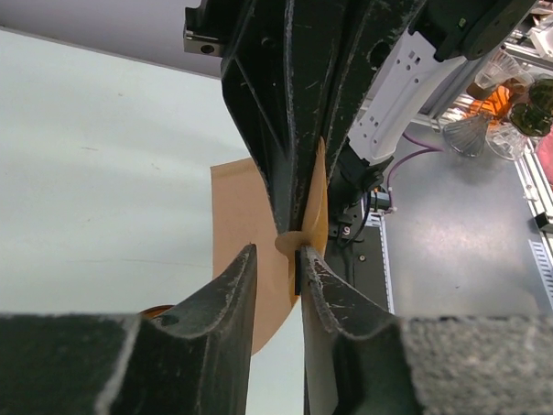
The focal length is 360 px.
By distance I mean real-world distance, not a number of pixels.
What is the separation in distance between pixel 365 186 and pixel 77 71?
58.8cm

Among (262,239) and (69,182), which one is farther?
(69,182)

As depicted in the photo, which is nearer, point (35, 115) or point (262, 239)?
point (262, 239)

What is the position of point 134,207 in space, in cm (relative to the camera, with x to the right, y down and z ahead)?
(-22.8, 0.0, 57.5)

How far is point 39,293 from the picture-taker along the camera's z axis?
1.574 ft

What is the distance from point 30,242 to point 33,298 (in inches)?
3.31

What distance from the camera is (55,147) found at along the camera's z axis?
0.60 m

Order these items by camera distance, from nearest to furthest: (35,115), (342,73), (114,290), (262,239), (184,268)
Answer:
(342,73)
(262,239)
(114,290)
(184,268)
(35,115)

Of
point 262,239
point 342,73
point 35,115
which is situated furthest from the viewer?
point 35,115

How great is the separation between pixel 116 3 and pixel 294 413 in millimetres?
796

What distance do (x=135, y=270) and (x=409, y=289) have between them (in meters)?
0.45

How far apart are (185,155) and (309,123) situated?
0.55 metres

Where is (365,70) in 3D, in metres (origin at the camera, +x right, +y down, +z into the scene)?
(0.033, -0.050, 0.130)

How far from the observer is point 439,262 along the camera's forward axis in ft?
2.14

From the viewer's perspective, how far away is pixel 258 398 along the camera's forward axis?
475 millimetres

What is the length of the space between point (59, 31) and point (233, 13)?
0.81 meters

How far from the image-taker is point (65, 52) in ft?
2.34

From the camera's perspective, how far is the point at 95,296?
1.619 ft

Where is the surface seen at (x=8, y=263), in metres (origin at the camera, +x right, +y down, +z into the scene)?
(-0.366, 0.076, 0.490)

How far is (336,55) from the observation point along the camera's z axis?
4.90 inches

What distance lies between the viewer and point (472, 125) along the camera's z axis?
836 mm

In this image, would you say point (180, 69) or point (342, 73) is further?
point (180, 69)

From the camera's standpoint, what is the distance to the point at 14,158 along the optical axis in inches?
22.45
